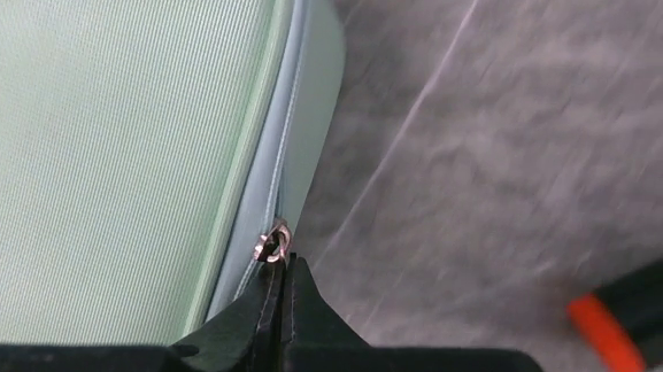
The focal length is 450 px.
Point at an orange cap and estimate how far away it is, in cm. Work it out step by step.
Location: (590, 316)
Endpoints: (593, 347), (621, 326)
Size in the image = sqrt((621 - 593)^2 + (347 - 326)^2) = 35 px
Real size ≈ 1.3 cm
Distance from the camera = focal length * real size / size in the image = 450 * 1.3 / 35 = 16.7 cm
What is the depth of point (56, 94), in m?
0.146
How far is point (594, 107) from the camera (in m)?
0.181
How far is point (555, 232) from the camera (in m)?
0.189
